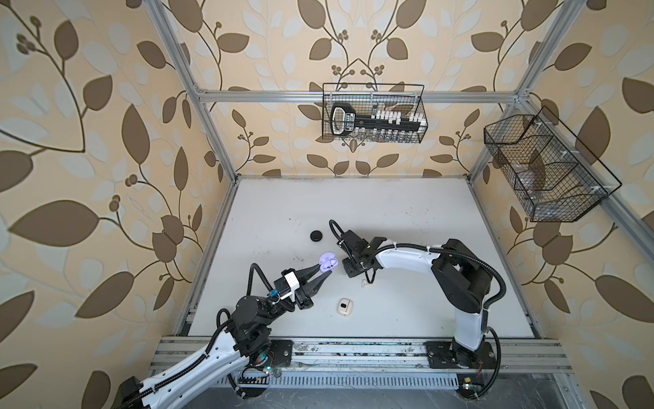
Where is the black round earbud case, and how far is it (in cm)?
(316, 236), 101.0 cm
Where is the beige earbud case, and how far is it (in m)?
(345, 307), 0.819 m
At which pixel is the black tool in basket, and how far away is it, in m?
(344, 121), 0.853 m
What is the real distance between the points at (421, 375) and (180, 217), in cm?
91.3
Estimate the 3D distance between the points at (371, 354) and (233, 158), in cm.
98.8
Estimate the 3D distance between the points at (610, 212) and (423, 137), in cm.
51.7
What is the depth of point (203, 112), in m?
0.978
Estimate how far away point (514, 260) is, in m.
0.985
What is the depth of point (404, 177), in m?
1.243
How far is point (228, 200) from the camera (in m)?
1.203
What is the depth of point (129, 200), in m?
0.661
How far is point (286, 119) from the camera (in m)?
1.014
